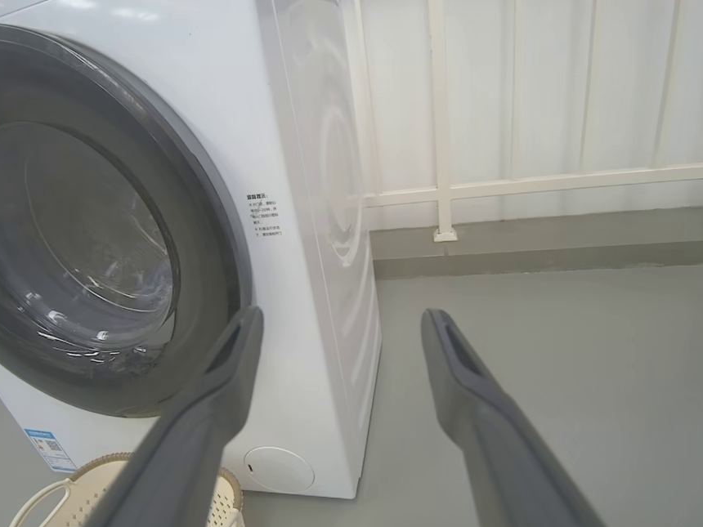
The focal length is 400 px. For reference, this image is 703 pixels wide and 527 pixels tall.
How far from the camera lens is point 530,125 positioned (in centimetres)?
126.2

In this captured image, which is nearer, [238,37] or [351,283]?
[238,37]

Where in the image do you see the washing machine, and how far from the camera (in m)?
(299,305), 0.456 m

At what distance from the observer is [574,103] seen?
3.997ft

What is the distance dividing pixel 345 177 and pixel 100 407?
1.657 ft

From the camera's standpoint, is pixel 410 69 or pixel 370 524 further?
pixel 410 69

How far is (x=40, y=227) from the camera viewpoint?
0.547 metres

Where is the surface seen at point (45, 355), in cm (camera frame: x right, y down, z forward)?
(-43.4, 13.0, 53.2)

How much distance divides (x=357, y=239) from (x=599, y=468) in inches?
21.16

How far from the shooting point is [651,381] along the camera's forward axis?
2.527 ft

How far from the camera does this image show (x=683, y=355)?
2.710 feet

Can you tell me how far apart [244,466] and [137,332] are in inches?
10.39

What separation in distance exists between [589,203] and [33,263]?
59.64 inches

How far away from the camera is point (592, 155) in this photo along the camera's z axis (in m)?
1.260

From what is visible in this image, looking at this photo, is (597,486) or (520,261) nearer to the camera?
(597,486)

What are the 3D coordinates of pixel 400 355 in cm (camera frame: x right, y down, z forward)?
(11.2, 21.7, 94.6)

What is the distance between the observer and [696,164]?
1.226m

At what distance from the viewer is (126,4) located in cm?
35.3
